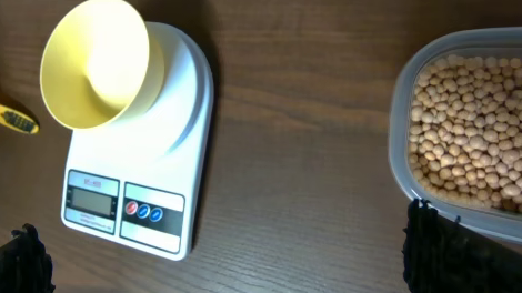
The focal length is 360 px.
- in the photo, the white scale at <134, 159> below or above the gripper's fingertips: above
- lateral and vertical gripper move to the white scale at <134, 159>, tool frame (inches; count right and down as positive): (-3.1, 4.1)
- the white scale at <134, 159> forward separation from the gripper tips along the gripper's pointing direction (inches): 9.0
